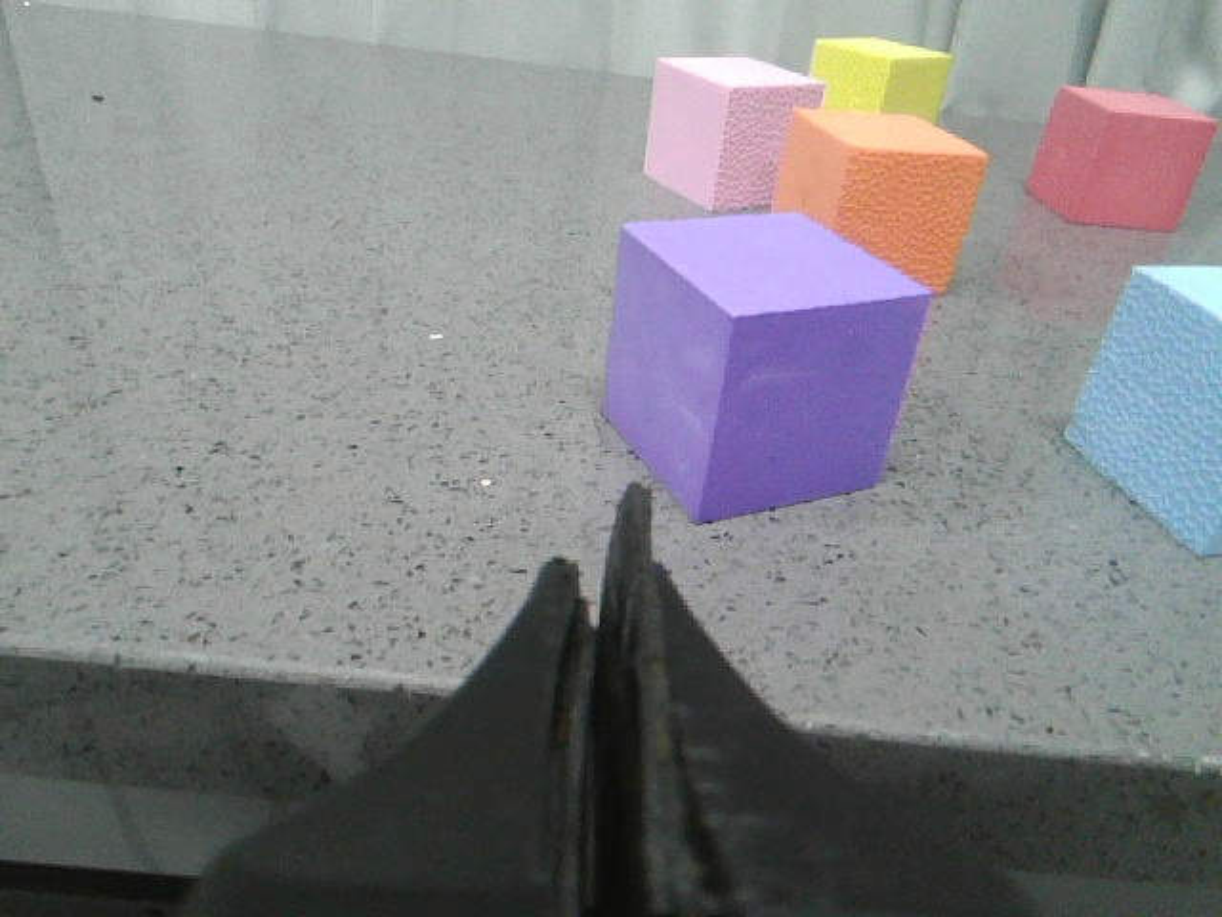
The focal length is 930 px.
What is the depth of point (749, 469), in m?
0.236
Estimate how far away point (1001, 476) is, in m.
0.276
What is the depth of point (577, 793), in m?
0.083
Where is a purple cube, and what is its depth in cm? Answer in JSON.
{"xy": [760, 358], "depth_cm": 22.0}
